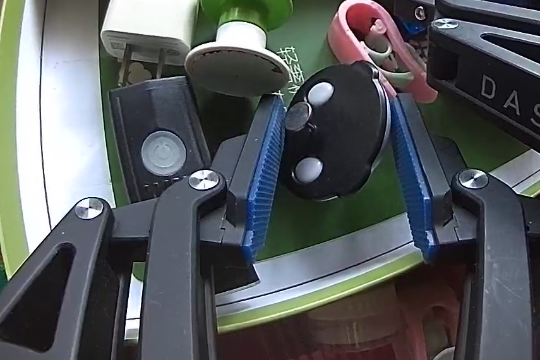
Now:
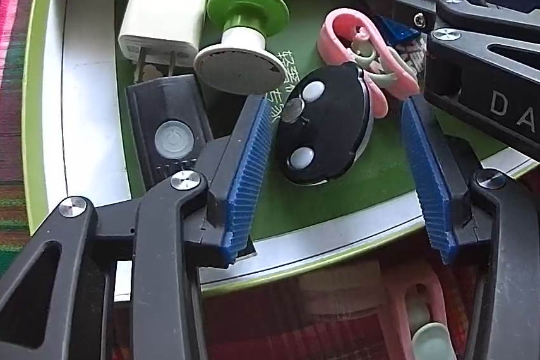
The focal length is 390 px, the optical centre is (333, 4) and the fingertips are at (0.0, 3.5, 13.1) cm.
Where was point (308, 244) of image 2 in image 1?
[315, 264]
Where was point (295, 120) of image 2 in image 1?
[301, 128]
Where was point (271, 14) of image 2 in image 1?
[273, 6]
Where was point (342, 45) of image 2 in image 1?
[355, 38]
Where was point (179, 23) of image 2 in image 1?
[169, 16]
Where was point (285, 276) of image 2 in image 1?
[292, 312]
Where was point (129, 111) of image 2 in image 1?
[112, 118]
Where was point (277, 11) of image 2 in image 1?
[279, 2]
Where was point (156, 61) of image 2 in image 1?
[144, 59]
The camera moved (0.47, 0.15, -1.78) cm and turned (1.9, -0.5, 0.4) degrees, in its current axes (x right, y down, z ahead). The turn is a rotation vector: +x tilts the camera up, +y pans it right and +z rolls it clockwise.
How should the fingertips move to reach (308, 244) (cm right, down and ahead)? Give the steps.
In image 1: (315, 264)
Lens distortion: too large to triangulate
Depth by eye ≈ 12.1 cm
Right of the camera ≈ -0.9 cm
Down from the camera ≈ 8.6 cm
Offset = (right, down, depth) - fingertips = (-0.9, 8.6, 12.1) - (0.0, 3.5, 13.1) = (-0.9, 5.1, -1.0) cm
Between the fingers? no
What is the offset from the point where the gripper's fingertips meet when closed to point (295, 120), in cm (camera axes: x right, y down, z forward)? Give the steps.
In image 1: (301, 128)
Lens distortion: small
Without the rotation = (301, 128) rotated by (-1.9, 0.5, -0.4) degrees = (305, 143)
Disparity in y = 143 - 120 = 23 px
Pixels from centre = 143 - 4 = 139 px
Depth = (focal length · move down - pixels from centre · move ahead) / disparity = (390 · 0.15 - 139 · (-1.78)) / 23 = (58.5 - (-247.42)) / 23 = 305.92 / 23 = 13.3 cm
Right of the camera ≈ -1.4 cm
Down from the camera ≈ 4.1 cm
Offset = (right, down, depth) - fingertips = (-1.4, 4.1, 13.3) - (0.0, 3.5, 13.1) = (-1.4, 0.6, 0.2) cm
Between the fingers? yes
